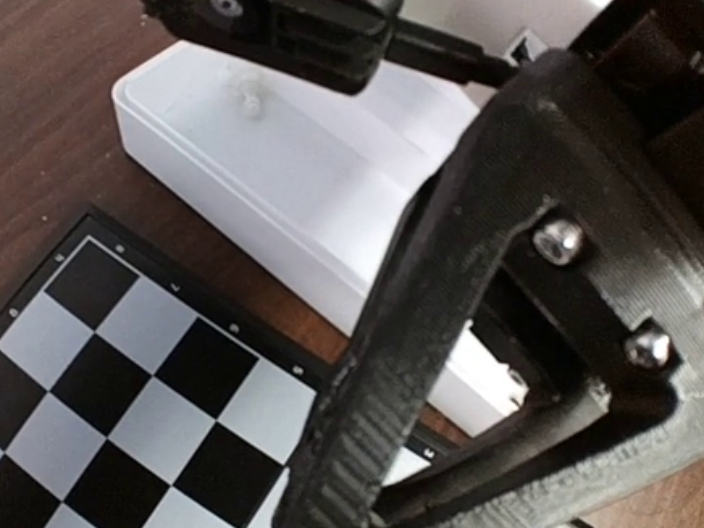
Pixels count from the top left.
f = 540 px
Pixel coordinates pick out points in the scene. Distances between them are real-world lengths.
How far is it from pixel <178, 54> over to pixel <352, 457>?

~24.3 centimeters

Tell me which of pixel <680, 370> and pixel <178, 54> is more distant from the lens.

Pixel <178, 54>

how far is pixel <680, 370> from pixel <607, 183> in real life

~2.9 centimeters

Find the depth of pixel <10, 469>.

~17.3 centimeters

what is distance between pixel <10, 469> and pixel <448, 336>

~19.2 centimeters

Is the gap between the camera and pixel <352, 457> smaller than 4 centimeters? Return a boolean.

False

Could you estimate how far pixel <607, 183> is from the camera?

~6.9 centimeters

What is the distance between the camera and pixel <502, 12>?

~9.5 centimeters

